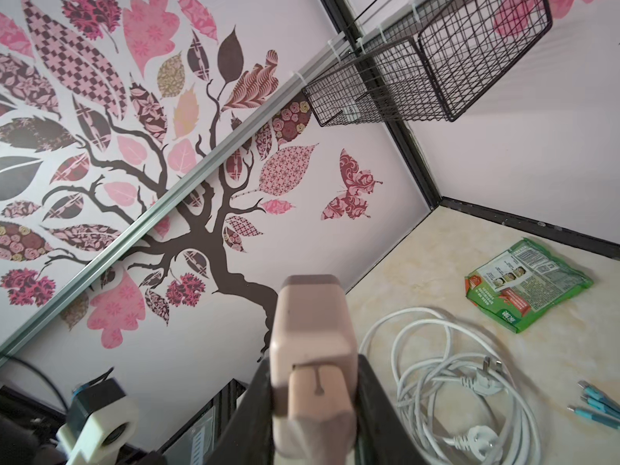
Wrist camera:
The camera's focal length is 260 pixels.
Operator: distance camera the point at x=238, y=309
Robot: Approximately 68.7 cm.
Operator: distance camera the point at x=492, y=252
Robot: Approximately 50.0 cm.
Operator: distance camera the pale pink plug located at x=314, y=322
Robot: Approximately 7.9 cm.
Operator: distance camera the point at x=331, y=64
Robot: Approximately 54.5 cm.
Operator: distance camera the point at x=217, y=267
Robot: Approximately 63.9 cm.
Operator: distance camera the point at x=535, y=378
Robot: Approximately 34.5 cm.
